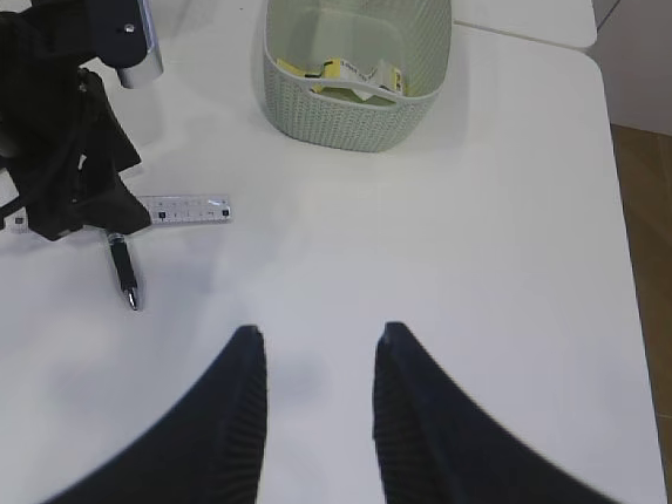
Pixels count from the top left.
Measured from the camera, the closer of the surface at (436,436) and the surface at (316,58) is the surface at (436,436).
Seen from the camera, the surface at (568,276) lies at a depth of 49.6 cm.
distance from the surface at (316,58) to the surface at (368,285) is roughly 24.2 cm
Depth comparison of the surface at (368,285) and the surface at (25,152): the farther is the surface at (368,285).
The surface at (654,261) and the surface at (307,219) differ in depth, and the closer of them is the surface at (307,219).
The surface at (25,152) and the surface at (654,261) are 146.9 cm apart.
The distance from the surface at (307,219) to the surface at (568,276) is 22.5 cm.
